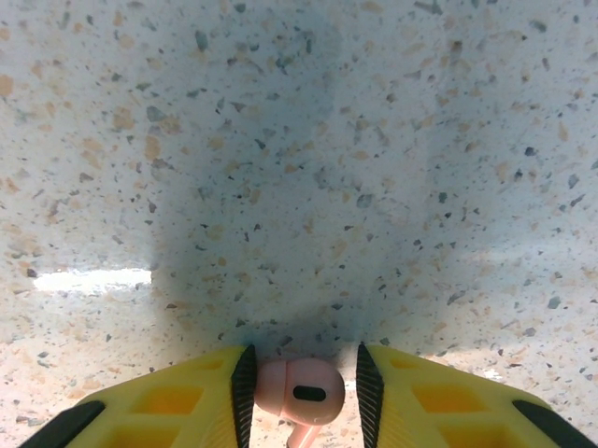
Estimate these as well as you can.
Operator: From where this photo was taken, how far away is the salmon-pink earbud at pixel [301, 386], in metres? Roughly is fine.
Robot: It's about 0.08 metres away.
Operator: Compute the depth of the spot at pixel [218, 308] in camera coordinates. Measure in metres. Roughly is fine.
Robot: It's about 0.09 metres away.
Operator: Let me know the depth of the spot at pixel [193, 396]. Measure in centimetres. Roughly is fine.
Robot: The camera is 7 centimetres from the spot at pixel [193, 396].
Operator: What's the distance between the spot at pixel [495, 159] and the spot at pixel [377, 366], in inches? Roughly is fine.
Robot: Estimated: 2 inches.
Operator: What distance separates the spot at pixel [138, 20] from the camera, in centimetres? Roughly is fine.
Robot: The depth is 6 centimetres.
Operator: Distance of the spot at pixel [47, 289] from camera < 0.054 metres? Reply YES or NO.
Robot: NO
